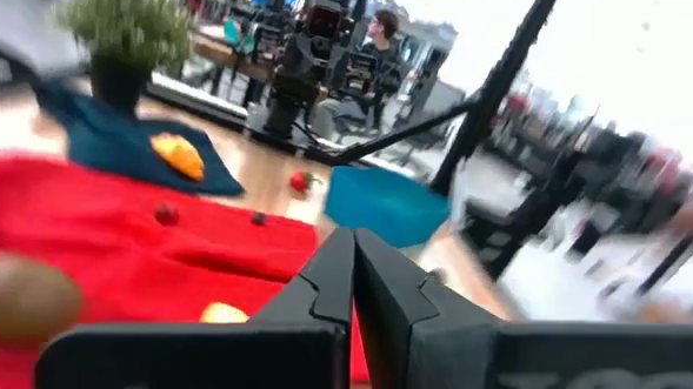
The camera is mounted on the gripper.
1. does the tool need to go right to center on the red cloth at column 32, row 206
No
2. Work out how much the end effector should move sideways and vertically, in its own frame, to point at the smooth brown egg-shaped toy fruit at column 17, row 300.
18.3 centimeters to the left and 8.0 centimeters down
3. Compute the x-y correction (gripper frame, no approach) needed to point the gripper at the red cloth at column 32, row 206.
27.2 centimeters to the left and 8.2 centimeters down
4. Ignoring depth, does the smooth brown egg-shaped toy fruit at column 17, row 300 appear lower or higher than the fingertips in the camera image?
Lower
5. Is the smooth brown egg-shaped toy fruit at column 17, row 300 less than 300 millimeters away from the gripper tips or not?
Yes
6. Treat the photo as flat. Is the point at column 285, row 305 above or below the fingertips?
Below
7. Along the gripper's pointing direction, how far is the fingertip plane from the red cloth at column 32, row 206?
21.3 centimeters
